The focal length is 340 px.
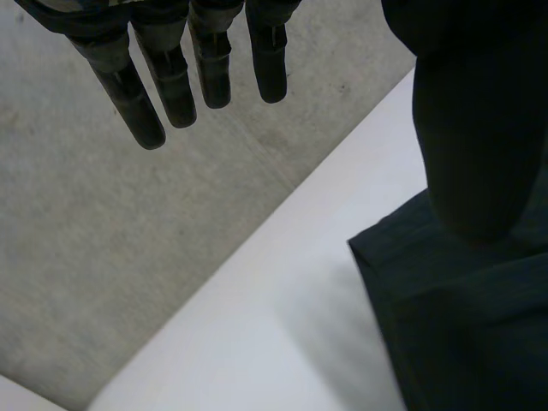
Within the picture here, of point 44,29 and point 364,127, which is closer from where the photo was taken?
point 44,29

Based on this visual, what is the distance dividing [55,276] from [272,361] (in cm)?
39.7

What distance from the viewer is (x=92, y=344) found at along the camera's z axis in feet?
1.928

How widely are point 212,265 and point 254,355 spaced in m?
0.245

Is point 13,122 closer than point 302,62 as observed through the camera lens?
Yes

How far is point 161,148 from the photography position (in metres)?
0.573

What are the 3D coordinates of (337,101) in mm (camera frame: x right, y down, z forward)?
(125, -212, 666)

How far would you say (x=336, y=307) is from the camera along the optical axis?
15.82 inches

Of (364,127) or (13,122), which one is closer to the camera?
(13,122)

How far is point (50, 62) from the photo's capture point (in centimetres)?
50.1

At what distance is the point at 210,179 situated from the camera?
0.609m

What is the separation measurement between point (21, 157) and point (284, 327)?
1.533 ft

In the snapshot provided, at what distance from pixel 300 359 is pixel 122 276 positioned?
0.363 m

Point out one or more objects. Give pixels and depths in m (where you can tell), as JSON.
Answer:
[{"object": "shorts", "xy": [462, 335]}, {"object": "table", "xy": [274, 318], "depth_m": 0.449}]

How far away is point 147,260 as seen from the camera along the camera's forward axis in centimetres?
59.6

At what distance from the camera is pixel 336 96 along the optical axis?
66.4 centimetres

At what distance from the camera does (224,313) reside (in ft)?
1.715

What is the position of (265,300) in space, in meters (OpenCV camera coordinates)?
(-0.013, 0.133, 0.486)
